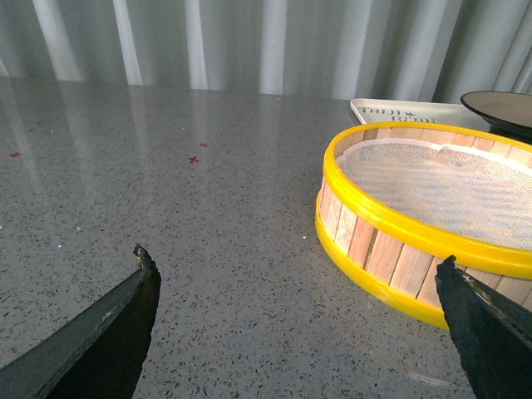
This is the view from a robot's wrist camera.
### What lateral offset separates the basket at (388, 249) from the gripper's fingertips? I need it in centimeters. Round it. Format: JSON Use signs: + is right.
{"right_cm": 7}

### Suppose you drive the end effector forward by 20 centimeters. Would you still come up short of the basket? Format: JSON
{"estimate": false}

